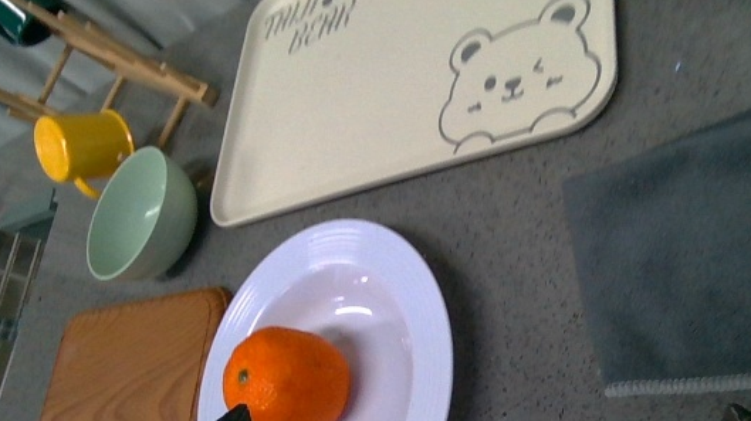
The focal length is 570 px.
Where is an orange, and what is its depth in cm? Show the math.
Position in the image: (290, 374)
Edge pixels: (223, 383), (349, 383)
Span in the image = 349 - 223 = 126 px
Physical span ≈ 7.7 cm
Depth = focal length · physical span / span in the image = 570 · 7.7 / 126 = 34.8 cm
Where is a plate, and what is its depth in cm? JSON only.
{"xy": [347, 279], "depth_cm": 38.5}
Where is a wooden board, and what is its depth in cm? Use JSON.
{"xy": [119, 413], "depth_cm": 51.1}
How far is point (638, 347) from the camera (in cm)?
27.6
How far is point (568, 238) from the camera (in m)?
0.323
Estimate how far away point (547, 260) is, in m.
0.326
